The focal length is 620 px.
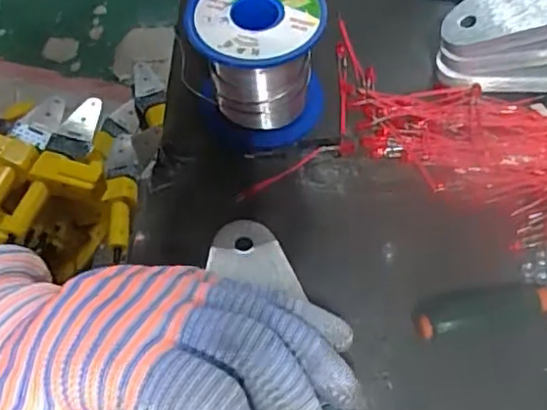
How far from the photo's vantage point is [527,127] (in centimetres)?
31.5

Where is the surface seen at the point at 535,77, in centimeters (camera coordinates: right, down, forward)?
(13.9, -6.7, 32.6)

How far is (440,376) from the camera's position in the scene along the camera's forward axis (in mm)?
259

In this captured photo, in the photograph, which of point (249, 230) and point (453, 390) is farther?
point (249, 230)

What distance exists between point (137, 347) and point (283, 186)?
13.5 cm

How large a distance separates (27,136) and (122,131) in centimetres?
23.7

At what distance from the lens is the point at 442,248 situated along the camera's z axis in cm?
28.7

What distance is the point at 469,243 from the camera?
0.286m

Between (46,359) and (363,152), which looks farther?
(363,152)

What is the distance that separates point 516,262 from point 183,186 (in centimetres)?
16.2

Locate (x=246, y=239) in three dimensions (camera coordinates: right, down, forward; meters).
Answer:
(-0.012, 0.016, 0.284)

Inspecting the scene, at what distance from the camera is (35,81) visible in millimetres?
1441

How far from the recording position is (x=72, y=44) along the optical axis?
1.510m

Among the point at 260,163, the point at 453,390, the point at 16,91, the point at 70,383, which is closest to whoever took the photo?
the point at 70,383

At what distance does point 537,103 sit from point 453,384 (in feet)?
0.540

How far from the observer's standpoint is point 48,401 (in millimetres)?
196

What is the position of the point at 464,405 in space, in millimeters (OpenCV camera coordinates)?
(78, 82, 253)

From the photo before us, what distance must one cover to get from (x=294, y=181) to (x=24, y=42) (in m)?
1.408

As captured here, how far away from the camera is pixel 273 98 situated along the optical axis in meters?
0.308

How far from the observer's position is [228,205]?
0.300m

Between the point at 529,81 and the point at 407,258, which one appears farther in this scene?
the point at 529,81

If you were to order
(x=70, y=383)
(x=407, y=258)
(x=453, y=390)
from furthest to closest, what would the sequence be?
(x=407, y=258) → (x=453, y=390) → (x=70, y=383)

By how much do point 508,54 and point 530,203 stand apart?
0.263 ft
